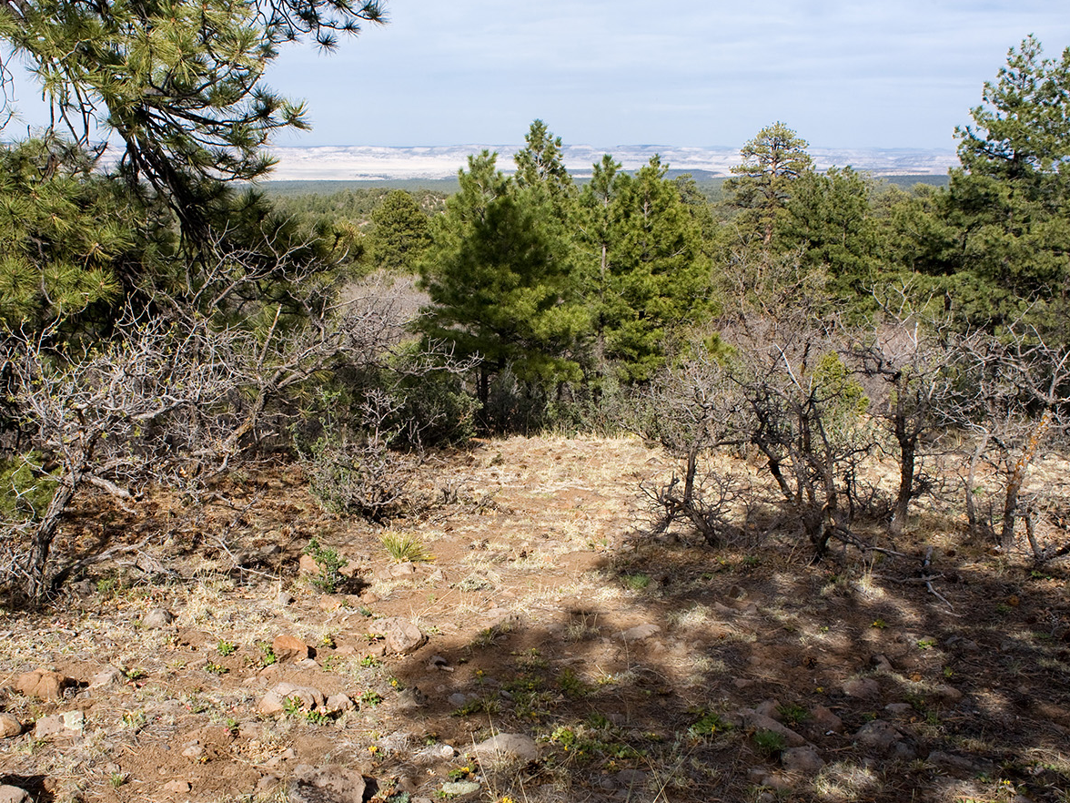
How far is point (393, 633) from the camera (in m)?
4.719
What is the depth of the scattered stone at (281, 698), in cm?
387.7
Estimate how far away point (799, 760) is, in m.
3.393
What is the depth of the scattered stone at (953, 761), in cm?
335.4
